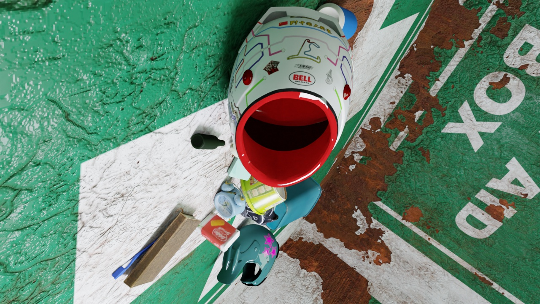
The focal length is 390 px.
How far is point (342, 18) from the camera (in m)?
0.924
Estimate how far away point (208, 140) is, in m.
0.822
